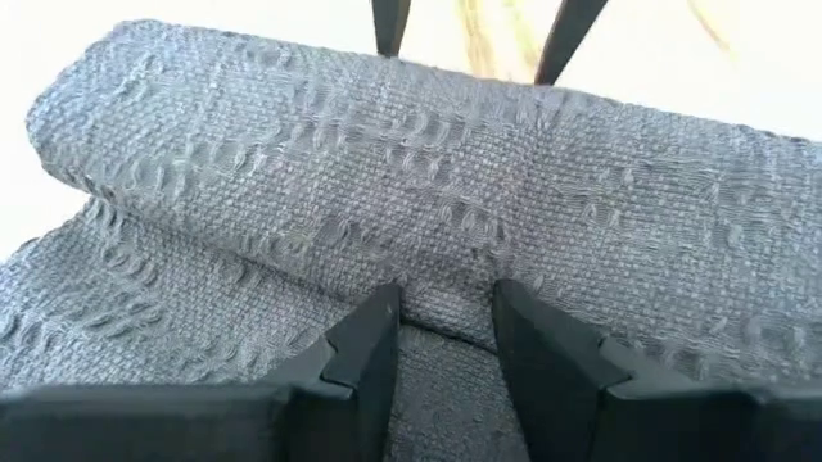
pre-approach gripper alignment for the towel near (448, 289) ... Left by 0.2cm and up by 0.7cm
